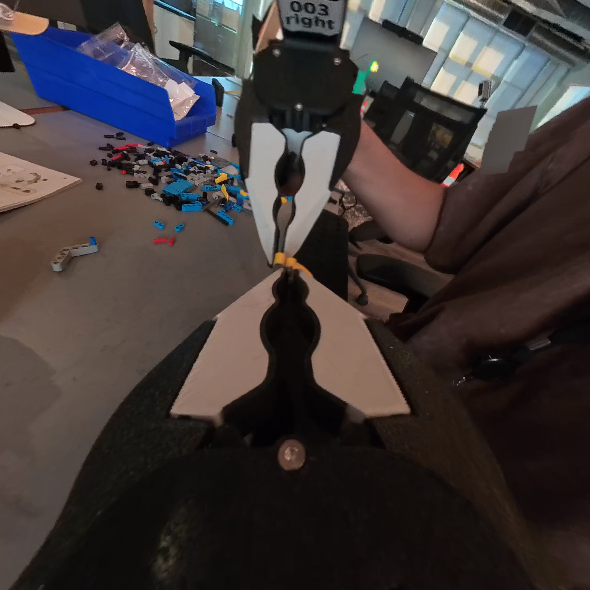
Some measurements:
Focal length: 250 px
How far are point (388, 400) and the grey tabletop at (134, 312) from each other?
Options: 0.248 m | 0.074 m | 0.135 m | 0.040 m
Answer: 0.248 m
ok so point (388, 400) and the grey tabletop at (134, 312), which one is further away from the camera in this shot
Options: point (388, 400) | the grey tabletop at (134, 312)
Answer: the grey tabletop at (134, 312)
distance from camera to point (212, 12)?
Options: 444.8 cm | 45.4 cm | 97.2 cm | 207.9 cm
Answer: 444.8 cm
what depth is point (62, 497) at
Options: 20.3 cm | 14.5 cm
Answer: 14.5 cm
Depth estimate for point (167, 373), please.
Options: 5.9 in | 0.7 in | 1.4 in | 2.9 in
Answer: 2.9 in
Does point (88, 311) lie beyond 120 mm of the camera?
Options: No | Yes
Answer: Yes
